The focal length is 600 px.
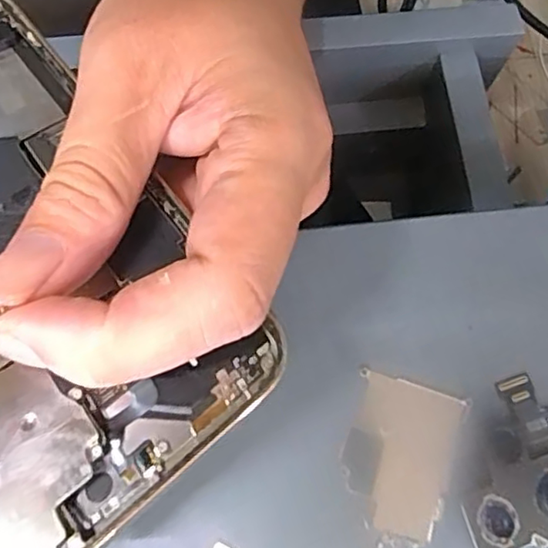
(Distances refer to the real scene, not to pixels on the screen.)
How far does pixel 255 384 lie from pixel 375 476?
0.054 metres

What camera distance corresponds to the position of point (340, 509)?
0.589ft

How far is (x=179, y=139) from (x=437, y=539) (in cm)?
12.6

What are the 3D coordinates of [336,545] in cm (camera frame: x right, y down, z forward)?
(1.8, 6.7, 17.8)

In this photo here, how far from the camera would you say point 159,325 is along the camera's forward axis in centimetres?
12.4

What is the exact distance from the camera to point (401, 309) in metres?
0.187

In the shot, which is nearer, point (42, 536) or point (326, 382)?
point (42, 536)

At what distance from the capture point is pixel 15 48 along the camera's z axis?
186mm

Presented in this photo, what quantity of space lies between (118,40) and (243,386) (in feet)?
0.297

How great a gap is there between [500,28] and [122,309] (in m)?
0.216

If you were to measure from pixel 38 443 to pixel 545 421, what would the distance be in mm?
132

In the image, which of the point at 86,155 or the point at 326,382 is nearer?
the point at 86,155

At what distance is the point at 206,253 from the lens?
0.414 feet

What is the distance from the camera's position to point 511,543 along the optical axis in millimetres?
171

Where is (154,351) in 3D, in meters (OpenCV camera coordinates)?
(-0.023, 0.013, 0.126)

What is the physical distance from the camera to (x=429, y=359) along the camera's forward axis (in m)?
0.185

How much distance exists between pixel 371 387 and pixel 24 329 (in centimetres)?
9.8

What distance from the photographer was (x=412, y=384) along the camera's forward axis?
18.4cm

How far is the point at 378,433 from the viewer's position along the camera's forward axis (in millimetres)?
182

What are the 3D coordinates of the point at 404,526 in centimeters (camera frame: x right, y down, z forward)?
(3.6, 6.3, 17.8)
